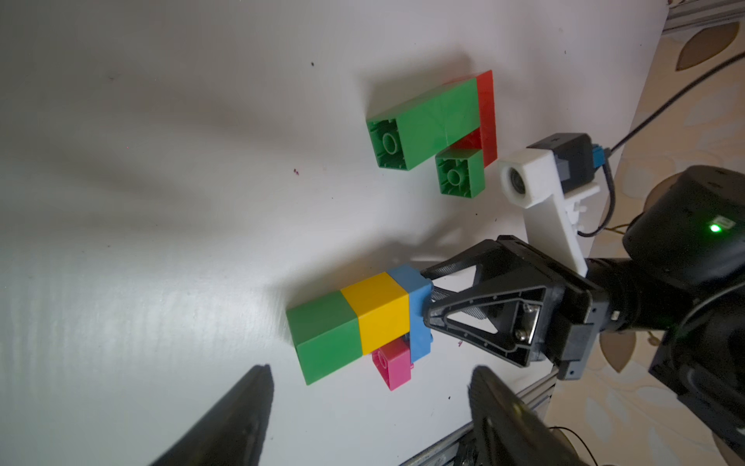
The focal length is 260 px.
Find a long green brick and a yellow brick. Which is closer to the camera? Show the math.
Long green brick: at (415, 130), depth ≈ 15.6 cm
Yellow brick: at (376, 296), depth ≈ 17.9 cm
Compare the depths: 15.6 < 17.9
Answer: long green brick
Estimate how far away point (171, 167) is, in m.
0.119
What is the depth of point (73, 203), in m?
0.104
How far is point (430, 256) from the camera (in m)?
0.240
